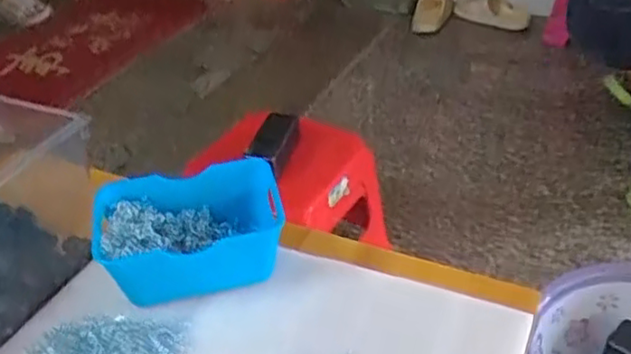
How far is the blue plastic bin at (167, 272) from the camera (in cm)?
55.9
